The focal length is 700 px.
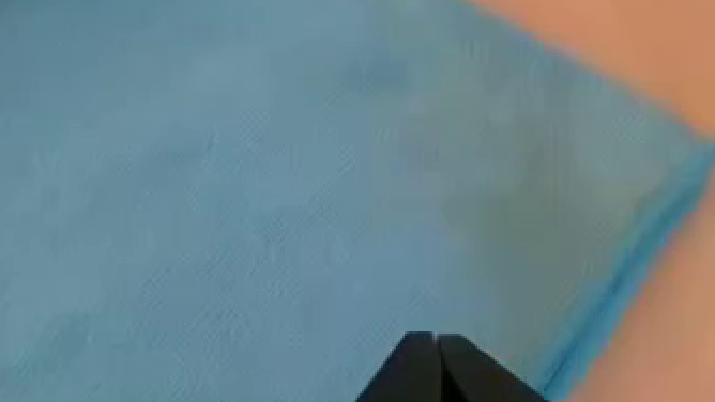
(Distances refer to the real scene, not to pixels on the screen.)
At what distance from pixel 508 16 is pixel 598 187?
2.21 inches

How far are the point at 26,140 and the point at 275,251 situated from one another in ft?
0.255

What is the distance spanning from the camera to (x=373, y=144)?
7.27 inches

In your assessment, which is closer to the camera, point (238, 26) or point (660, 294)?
point (660, 294)

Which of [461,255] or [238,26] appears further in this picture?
[238,26]

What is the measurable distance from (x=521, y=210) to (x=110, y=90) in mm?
117

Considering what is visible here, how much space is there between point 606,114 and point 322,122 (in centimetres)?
7.5

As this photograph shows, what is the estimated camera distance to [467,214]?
0.576ft

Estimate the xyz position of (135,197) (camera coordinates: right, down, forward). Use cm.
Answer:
(-5.8, -0.1, 18.4)

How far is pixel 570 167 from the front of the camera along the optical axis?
0.179 metres

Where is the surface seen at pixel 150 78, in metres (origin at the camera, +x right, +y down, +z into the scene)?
(-0.057, -0.034, 0.197)

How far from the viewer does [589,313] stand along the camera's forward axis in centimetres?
16.4

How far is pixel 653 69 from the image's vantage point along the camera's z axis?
188mm

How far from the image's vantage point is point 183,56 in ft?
0.654

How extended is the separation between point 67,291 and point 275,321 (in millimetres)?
54

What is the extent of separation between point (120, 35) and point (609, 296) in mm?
151

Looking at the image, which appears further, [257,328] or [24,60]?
[24,60]

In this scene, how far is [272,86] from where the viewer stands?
0.635 feet

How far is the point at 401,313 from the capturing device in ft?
0.547

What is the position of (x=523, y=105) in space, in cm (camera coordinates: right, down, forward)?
(4.4, -2.5, 18.6)

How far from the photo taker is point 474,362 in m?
0.090
